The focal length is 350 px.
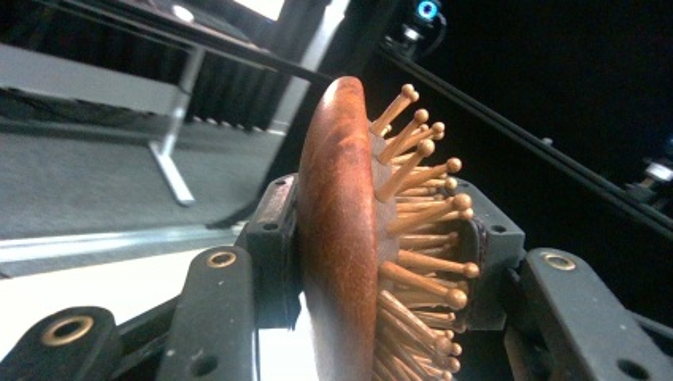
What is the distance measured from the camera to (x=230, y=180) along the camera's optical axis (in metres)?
1.930

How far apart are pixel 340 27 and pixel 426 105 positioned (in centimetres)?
45.3

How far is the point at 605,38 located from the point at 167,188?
5.622ft

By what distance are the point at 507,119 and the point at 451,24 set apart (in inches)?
16.12

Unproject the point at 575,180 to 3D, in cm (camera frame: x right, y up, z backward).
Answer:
(67.6, 3.1, -96.8)

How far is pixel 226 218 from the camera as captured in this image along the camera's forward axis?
5.400 feet

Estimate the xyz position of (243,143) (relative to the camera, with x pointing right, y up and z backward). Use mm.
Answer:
(-643, 327, -2384)

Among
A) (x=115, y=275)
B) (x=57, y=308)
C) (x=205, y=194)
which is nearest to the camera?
(x=57, y=308)

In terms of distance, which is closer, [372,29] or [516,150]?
[516,150]

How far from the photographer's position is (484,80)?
1.143 meters

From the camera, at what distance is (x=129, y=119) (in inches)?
75.47

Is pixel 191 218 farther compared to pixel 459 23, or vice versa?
pixel 191 218

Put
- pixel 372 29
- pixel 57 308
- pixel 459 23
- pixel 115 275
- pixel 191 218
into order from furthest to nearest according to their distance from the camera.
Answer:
pixel 191 218
pixel 372 29
pixel 459 23
pixel 115 275
pixel 57 308

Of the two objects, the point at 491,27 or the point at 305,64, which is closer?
the point at 491,27

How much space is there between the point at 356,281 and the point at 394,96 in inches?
54.03

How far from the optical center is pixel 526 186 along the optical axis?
1058 mm

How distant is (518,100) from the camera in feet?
3.525

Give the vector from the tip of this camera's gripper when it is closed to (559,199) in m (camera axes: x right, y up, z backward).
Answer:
(0.642, -0.017, -0.888)

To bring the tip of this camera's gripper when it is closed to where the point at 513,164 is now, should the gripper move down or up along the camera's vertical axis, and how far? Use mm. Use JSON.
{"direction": "up", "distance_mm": 91}

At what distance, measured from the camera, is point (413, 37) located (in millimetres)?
1317

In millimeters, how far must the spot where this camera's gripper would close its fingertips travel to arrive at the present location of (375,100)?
1368

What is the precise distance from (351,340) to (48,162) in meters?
1.767

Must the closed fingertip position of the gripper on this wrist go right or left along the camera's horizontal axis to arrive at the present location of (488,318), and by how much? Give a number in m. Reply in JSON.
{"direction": "right", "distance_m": 0.026}

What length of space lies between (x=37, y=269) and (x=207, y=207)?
2.265 ft

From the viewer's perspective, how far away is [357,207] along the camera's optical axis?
0.069 m

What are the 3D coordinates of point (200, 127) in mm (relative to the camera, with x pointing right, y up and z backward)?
(-892, 415, -2259)

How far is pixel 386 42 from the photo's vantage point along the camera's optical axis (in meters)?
1.359
